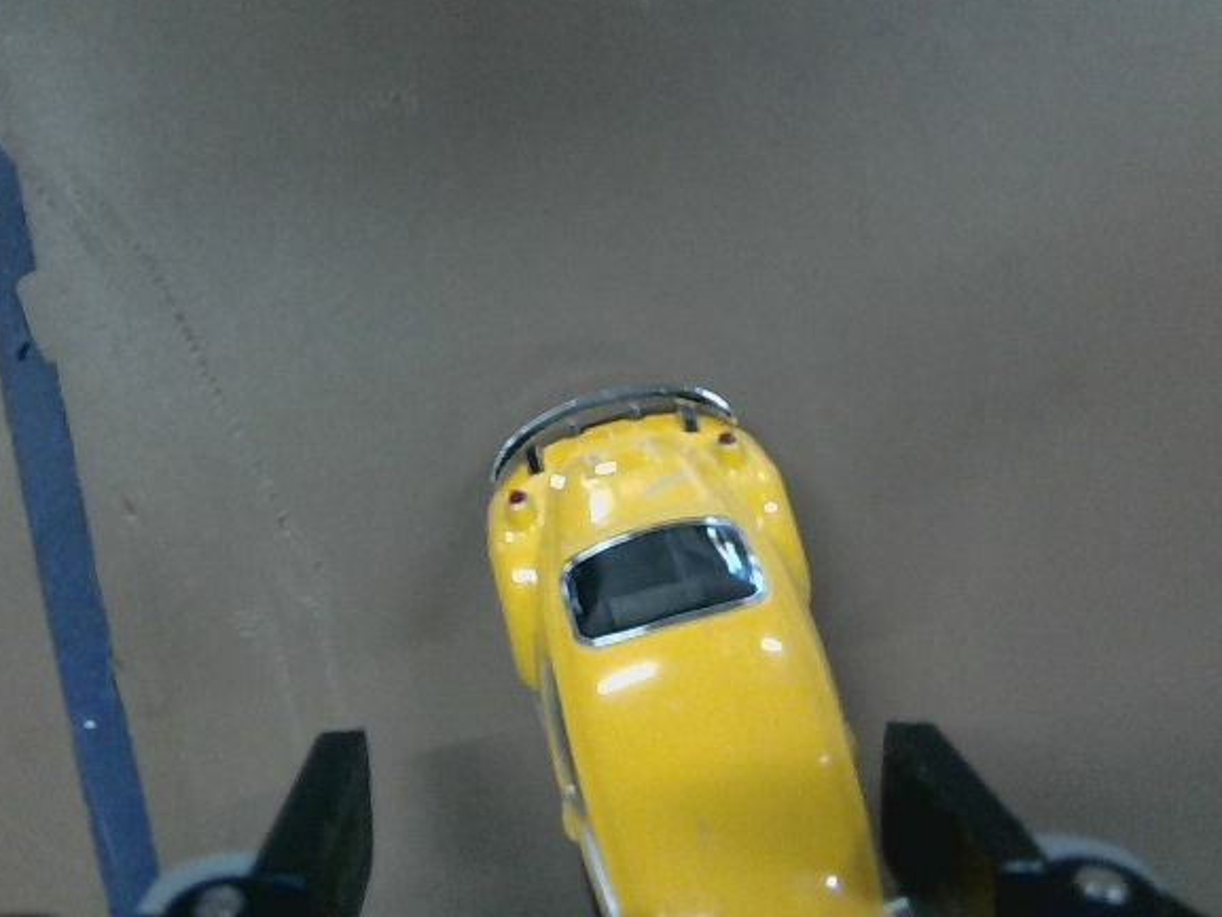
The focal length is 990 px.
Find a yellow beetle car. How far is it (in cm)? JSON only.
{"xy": [651, 568], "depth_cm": 13.8}
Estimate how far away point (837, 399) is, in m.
0.171
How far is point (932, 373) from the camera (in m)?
0.171
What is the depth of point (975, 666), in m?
0.170
